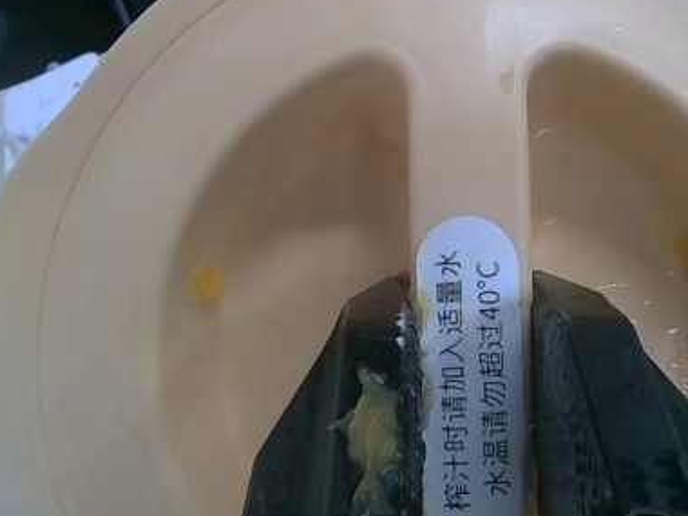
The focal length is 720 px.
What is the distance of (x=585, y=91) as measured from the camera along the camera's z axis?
107 millimetres

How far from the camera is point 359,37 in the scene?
10.5 cm

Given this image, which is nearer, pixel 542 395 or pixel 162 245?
pixel 542 395

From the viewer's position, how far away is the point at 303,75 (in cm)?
10.6

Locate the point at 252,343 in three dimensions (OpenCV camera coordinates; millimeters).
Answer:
(-15, 14, 119)

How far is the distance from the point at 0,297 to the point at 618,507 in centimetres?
8.7

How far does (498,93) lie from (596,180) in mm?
26

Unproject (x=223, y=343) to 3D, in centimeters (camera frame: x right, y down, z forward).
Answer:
(-1.9, 1.4, 11.6)

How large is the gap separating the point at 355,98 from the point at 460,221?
29 mm

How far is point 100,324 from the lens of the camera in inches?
3.96

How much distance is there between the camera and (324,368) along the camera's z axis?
0.239ft

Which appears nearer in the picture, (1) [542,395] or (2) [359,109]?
(1) [542,395]

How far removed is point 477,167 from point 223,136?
0.038 metres

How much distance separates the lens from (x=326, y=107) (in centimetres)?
11.1

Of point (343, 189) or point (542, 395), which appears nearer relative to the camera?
point (542, 395)

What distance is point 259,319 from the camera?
12.0cm

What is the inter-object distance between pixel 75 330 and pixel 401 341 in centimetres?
5.0

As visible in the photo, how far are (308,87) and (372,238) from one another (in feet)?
0.092

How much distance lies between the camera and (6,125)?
56.8 cm

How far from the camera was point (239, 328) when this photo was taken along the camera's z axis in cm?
11.8

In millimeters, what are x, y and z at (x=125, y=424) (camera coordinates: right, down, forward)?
(-29, 23, 100)
